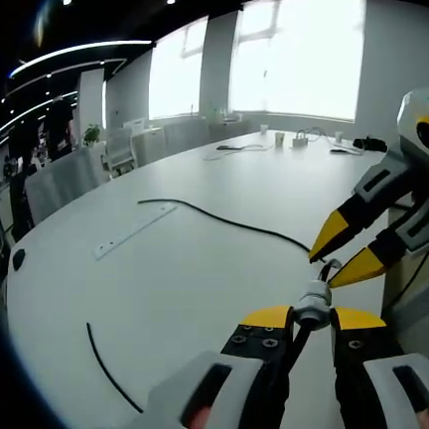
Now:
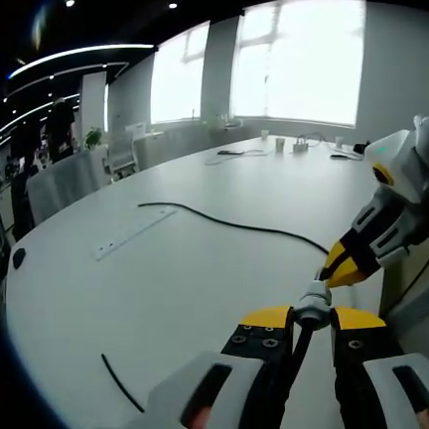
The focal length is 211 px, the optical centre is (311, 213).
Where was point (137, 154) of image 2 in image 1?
[135, 150]
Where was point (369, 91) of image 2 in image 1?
[369, 86]
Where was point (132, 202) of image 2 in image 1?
[131, 199]
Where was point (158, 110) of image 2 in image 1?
[156, 106]
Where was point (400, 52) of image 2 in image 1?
[400, 47]
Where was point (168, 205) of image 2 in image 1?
[168, 201]
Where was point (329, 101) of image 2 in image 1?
[328, 96]
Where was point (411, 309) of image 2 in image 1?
[413, 305]
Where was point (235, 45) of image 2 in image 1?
[234, 39]
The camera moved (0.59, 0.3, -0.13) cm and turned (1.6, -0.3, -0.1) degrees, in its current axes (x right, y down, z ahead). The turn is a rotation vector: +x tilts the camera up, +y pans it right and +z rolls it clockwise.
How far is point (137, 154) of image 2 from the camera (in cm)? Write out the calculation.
In image 1: (135, 150)
Lens distortion: too large to triangulate
Depth ≈ 248.3 cm
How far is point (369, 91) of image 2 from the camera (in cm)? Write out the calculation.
In image 1: (369, 86)
Lens distortion: too large to triangulate
Depth ≈ 206.7 cm
